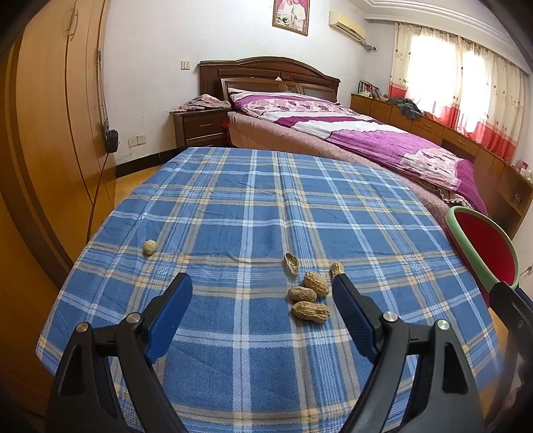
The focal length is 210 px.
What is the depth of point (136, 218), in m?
0.254
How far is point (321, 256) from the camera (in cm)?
22.4
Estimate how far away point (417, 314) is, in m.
0.157
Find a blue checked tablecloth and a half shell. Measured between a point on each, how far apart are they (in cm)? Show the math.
Blue checked tablecloth: pixel (253, 207), depth ≈ 29.6 cm
Half shell: pixel (291, 263), depth ≈ 20.8 cm
Gap in the image plane ≈ 7.8 cm
Depth gap = 29.6 - 20.8 = 8.8 cm
Total distance = sqrt(gap in the image plane^2 + depth gap^2) = sqrt(7.8^2 + 8.8^2) = 11.8 cm
